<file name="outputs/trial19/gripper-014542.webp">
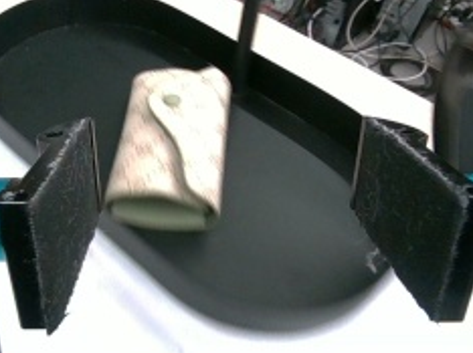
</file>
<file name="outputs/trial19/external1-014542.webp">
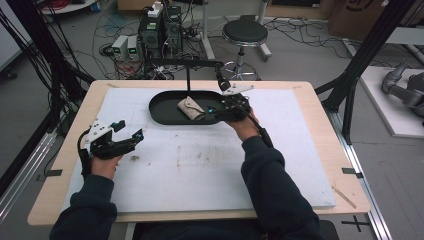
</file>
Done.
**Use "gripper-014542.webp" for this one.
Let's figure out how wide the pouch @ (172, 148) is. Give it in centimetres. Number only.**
5.7

